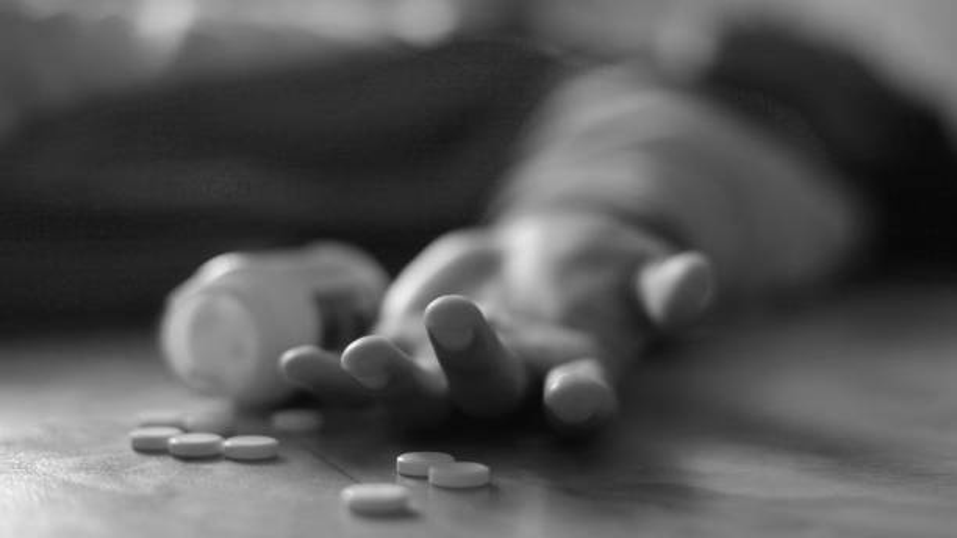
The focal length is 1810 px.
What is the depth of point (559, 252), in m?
0.406
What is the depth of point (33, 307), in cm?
52.4
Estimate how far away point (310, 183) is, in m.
0.546
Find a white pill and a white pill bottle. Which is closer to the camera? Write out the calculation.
White pill: pixel (376, 498), depth: about 29.8 cm
White pill bottle: pixel (266, 316), depth: about 36.8 cm
Depths: 29.8 < 36.8
Closer: white pill
